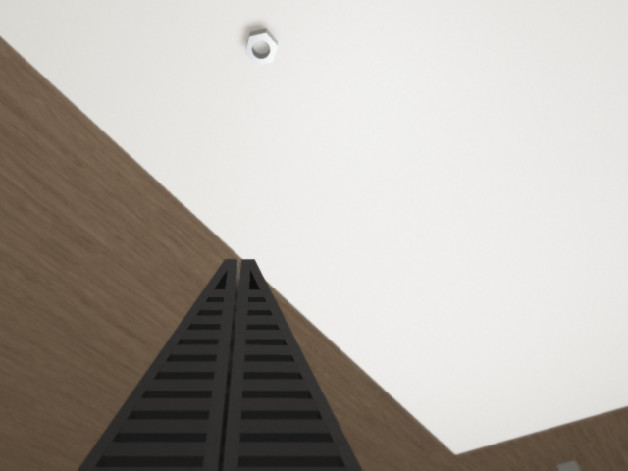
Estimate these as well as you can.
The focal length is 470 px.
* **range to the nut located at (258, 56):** 32cm
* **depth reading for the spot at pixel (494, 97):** 36cm
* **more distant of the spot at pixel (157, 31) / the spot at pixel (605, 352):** the spot at pixel (605, 352)
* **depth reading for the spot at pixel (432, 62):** 34cm
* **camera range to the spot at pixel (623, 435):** 228cm
